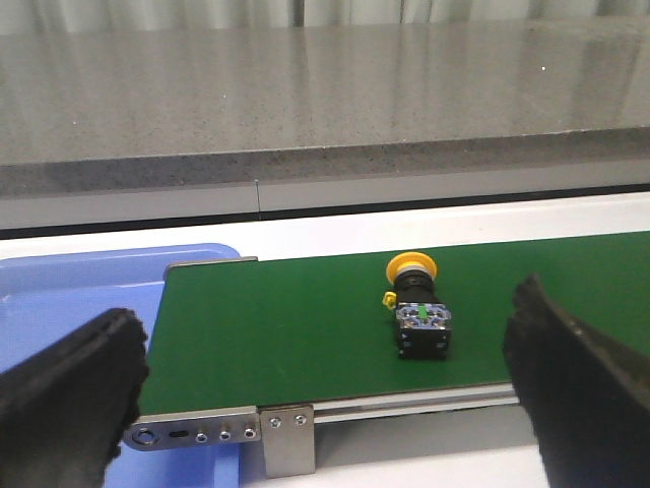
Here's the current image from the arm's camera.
**Estimate the camera's range to the belt at <285, 325>. Use centimetres. Digits only.**
36.8

**Need to know: does aligning with the button at <416, 310> require a leftward move of the jaws?**
nope

**Please say if the belt at <285, 325> is on the left or right of the tool.**
left

